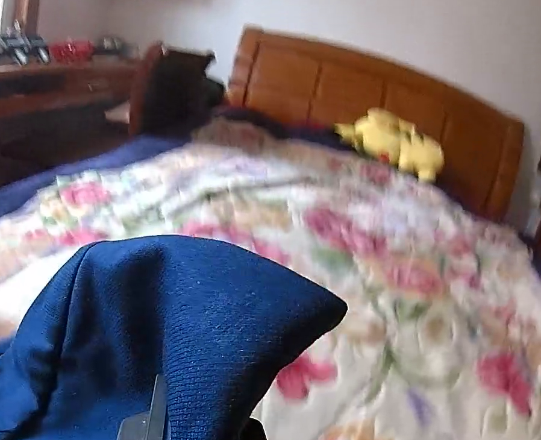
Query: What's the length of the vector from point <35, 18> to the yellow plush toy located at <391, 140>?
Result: The vector from point <35, 18> to the yellow plush toy located at <391, 140> has a length of 5.7 feet.
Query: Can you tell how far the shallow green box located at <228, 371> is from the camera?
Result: No shallow green box in view, so I can't say.
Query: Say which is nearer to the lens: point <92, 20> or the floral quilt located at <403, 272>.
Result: Looking at point <92, 20> and the floral quilt located at <403, 272>, the camera sits closer to the floral quilt located at <403, 272>.
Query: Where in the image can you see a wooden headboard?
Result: <361, 86>
